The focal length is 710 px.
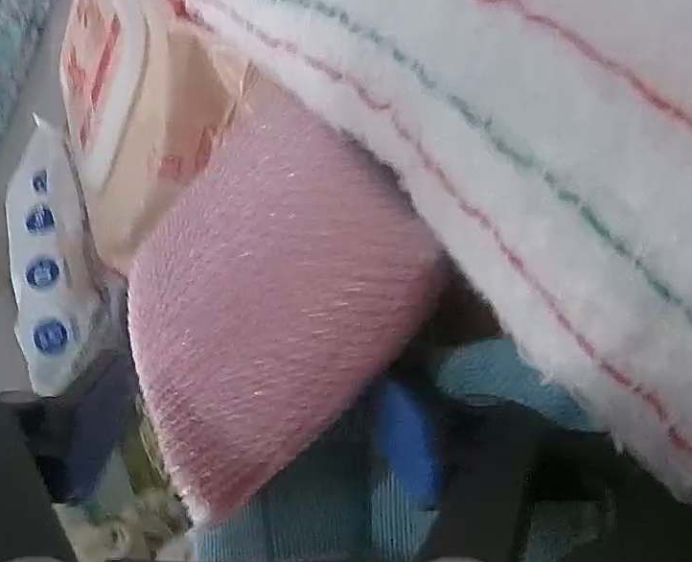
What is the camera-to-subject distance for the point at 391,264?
11.2cm

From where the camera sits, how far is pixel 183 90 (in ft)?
0.621

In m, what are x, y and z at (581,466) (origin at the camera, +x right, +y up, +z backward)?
(0.028, -0.022, -0.080)

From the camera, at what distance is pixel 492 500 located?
0.240 ft

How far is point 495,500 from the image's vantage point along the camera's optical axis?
0.073 metres

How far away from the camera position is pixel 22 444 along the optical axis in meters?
0.078

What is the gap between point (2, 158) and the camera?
163.8 centimetres

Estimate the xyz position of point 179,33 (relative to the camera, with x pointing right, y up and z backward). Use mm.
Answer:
(-44, 66, -180)

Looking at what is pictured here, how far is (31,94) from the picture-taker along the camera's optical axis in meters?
1.579

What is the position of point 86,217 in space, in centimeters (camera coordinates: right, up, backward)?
(-8.8, 2.1, -23.4)

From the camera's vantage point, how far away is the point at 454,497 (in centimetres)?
7.4

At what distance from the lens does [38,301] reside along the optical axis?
0.762 feet
